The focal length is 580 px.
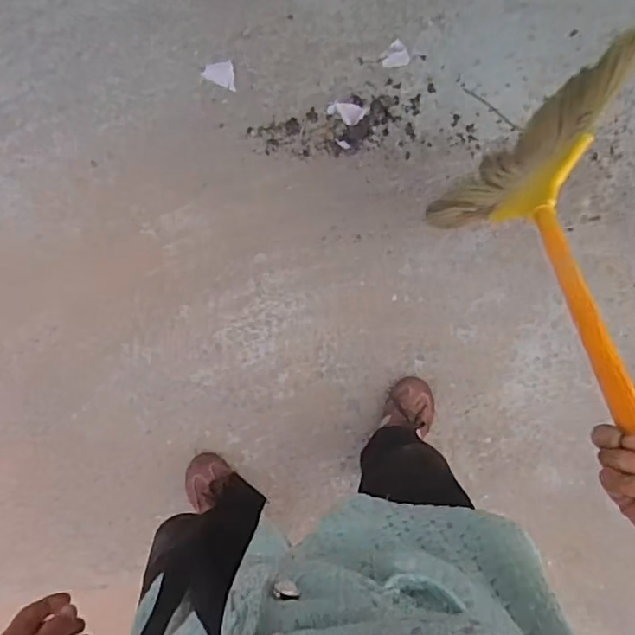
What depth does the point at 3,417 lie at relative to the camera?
111.0cm

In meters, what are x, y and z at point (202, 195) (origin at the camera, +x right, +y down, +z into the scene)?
(-0.224, -0.239, 1.130)

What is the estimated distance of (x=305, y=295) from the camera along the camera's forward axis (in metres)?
1.14

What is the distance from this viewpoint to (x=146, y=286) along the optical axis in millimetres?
1117

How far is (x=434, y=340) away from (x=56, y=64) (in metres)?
0.90

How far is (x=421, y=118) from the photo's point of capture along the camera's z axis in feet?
3.78

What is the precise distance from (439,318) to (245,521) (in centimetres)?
83.7

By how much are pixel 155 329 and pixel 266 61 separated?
565mm

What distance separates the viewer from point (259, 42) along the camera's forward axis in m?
1.13

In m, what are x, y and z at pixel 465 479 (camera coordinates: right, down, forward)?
(0.299, 0.328, 1.173)

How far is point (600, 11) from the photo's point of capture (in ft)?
3.81

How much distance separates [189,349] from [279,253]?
257 millimetres

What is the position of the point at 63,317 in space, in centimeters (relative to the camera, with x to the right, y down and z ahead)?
(-48.9, -0.1, 111.5)

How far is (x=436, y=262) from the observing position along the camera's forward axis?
115.7 cm

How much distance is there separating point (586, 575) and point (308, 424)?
2.179 feet

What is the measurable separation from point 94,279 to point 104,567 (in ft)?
1.84

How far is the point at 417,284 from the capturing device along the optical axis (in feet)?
3.80

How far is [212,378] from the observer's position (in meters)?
1.14
